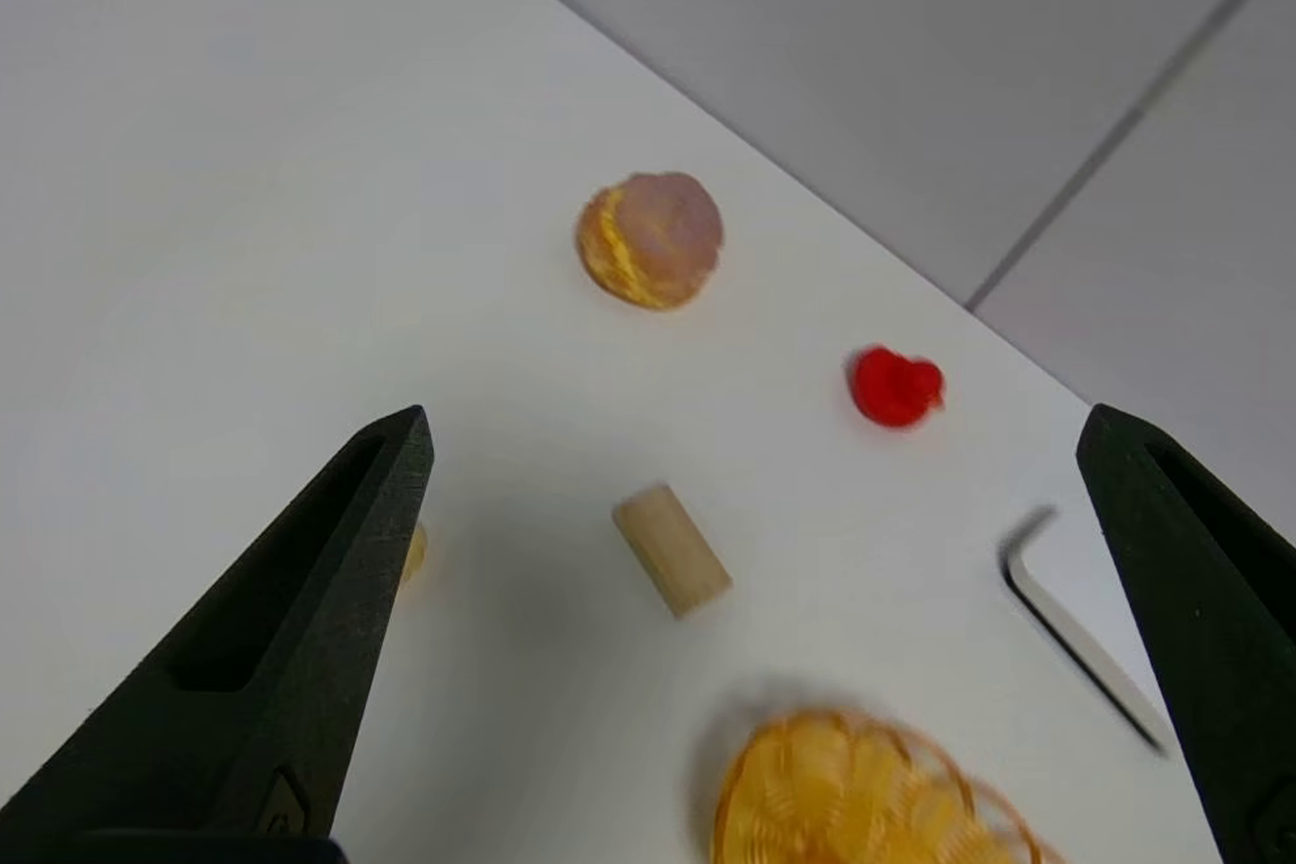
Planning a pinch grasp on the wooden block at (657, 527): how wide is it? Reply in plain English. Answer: The width of the wooden block at (657, 527) is 32 millimetres.
